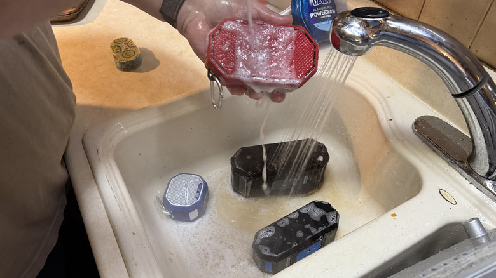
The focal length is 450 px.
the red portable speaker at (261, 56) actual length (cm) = 14
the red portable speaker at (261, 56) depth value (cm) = 57
